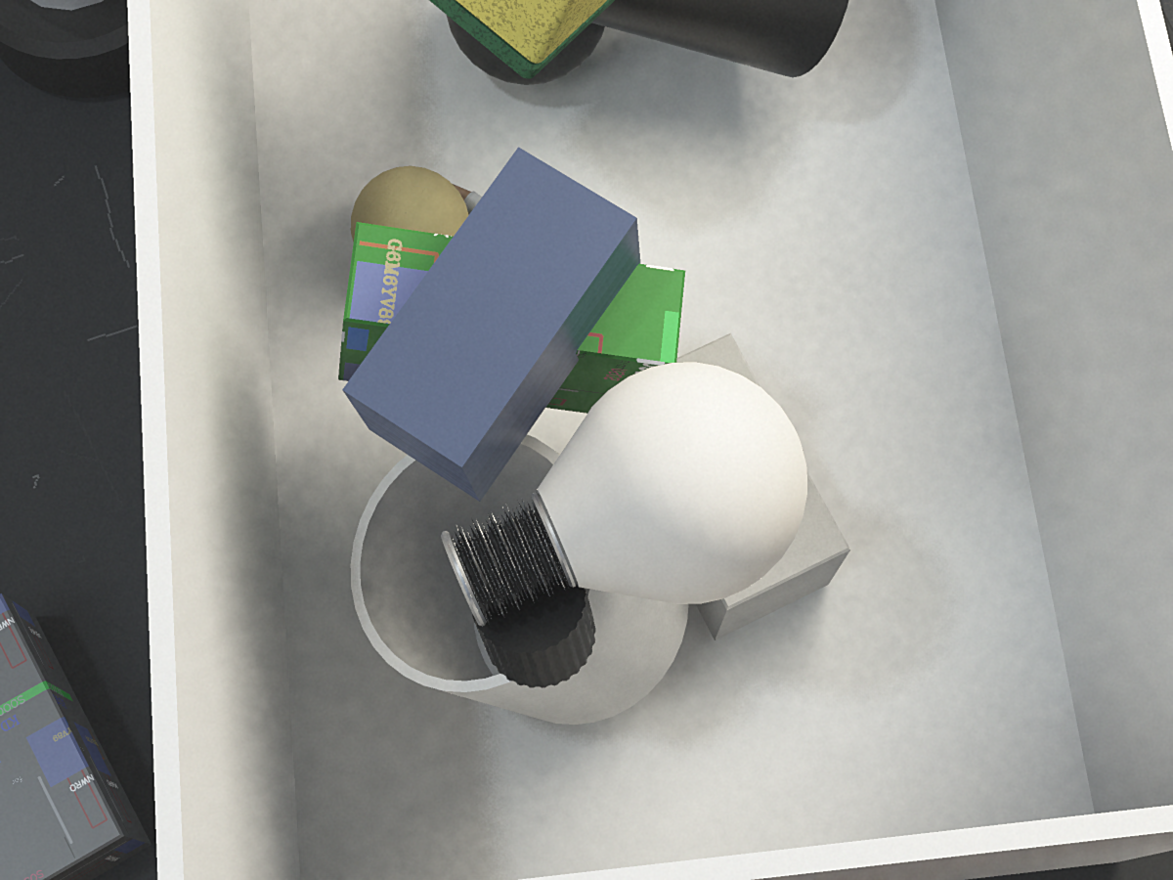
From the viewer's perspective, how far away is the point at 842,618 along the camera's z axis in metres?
0.555

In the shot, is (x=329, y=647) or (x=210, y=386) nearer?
(x=210, y=386)

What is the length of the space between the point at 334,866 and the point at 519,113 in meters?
0.267

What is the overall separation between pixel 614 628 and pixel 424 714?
0.101 metres

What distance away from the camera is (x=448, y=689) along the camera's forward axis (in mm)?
457

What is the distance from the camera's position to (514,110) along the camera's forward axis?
2.001ft

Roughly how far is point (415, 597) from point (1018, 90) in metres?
0.246

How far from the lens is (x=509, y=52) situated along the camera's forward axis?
47.1 cm

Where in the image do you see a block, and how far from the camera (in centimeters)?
(496, 324), 41.9 centimeters

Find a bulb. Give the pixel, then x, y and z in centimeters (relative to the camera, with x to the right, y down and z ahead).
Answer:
(651,498), at (1.5, 1.3, 39.2)

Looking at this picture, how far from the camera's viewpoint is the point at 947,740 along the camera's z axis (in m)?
0.543

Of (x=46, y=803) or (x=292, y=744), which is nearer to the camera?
(x=46, y=803)

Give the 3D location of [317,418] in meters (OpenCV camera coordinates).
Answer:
(-0.091, -0.007, 0.575)

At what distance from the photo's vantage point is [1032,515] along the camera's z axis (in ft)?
1.856

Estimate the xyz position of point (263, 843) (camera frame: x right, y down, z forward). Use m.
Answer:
(-0.089, 0.111, 0.470)

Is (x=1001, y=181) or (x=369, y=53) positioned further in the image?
(x=369, y=53)

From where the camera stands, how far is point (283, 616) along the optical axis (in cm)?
55.2

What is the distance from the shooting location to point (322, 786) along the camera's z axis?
538 mm

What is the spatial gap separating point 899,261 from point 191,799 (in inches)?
12.66
